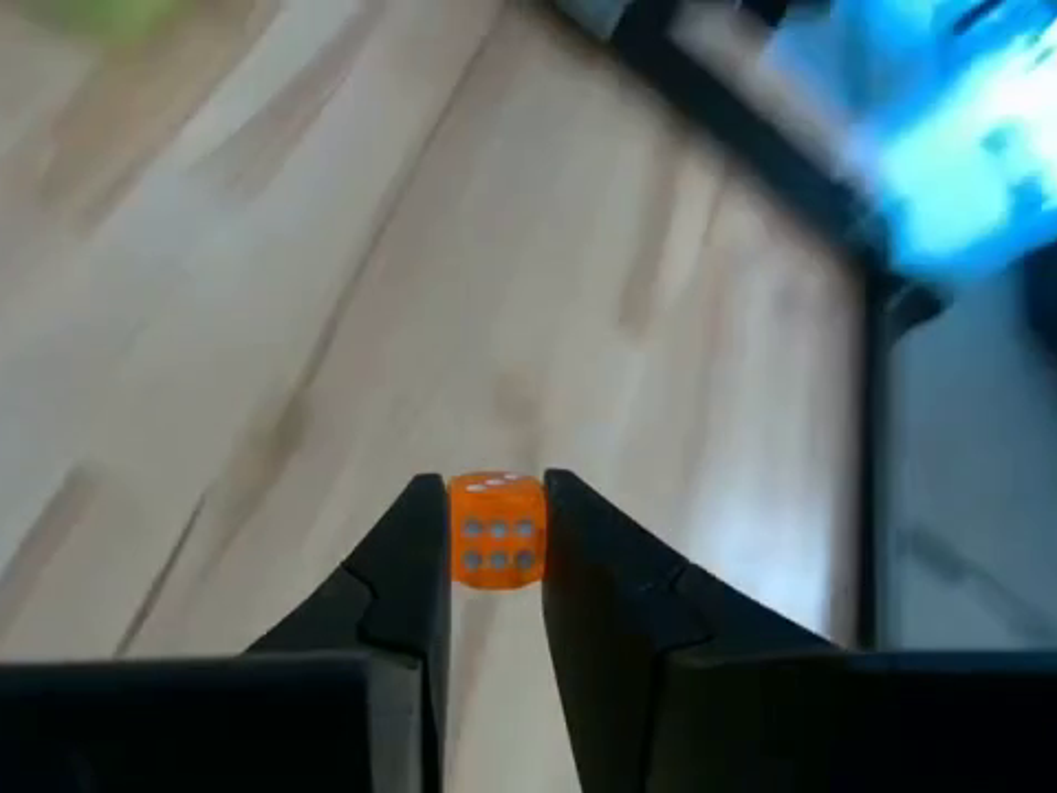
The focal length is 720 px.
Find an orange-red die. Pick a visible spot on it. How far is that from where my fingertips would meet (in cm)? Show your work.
Where the fingertips would meet: pixel (507, 516), depth ≈ 10.9 cm
Orange-red die: pixel (498, 498), depth ≈ 10.3 cm
Forward = object depth - fingertip depth = 10.3 - 10.9 = -0.6 cm
Right of the fingertips ≈ -0.2 cm
Down from the fingertips ≈ -0.4 cm
Straight-line distance = √(forward² + right² + down²) = √((-0.6)² + (-0.2)² + (-0.4)²) = 0.7 cm
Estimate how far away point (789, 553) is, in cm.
41.6
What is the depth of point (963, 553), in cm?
211.1
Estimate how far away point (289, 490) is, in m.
0.283
